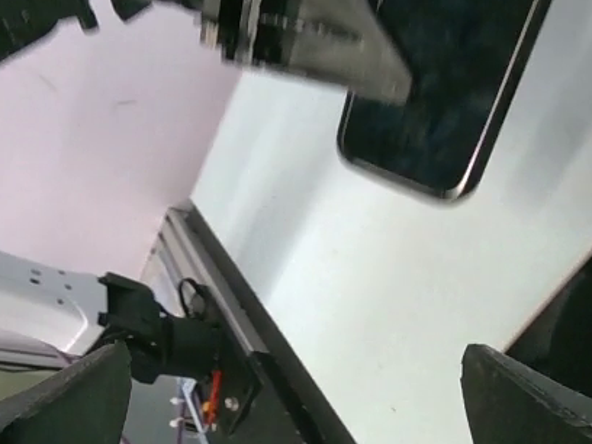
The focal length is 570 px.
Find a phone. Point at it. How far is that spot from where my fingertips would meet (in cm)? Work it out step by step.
Where the fingertips would meet: pixel (296, 354), depth ≈ 14.9 cm
Phone: pixel (463, 2), depth ≈ 24.2 cm
Ahead = object depth − fingertip depth = 24.2 − 14.9 = 9.3 cm
Right of the fingertips ≈ 7.1 cm
Down from the fingertips ≈ -14.0 cm
Distance = √(ahead² + right² + down²) = √(9.3² + 7.1² + (-14.0)²) = 18.2 cm
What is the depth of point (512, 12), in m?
0.23
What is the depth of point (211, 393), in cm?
59.8
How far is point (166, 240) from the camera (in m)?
0.84
